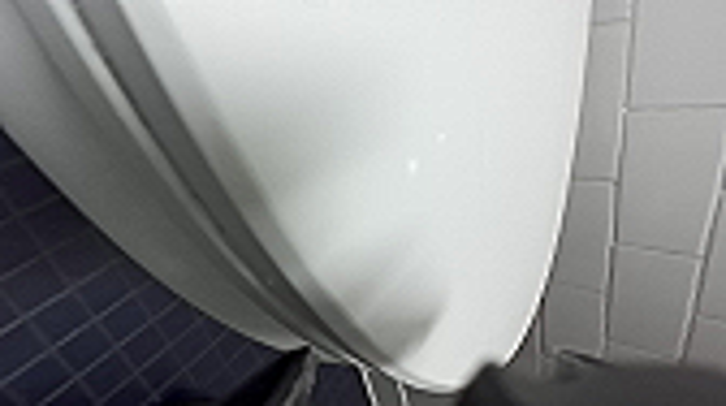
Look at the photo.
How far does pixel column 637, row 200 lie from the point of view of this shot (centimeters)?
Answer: Roughly 46.9 centimeters from the viewpoint.
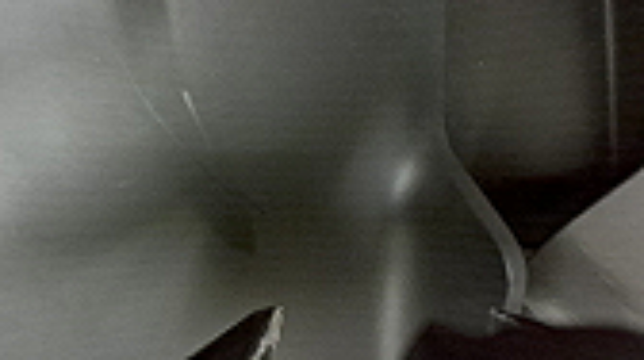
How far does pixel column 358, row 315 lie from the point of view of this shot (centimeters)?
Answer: Roughly 16.6 centimeters from the viewpoint.
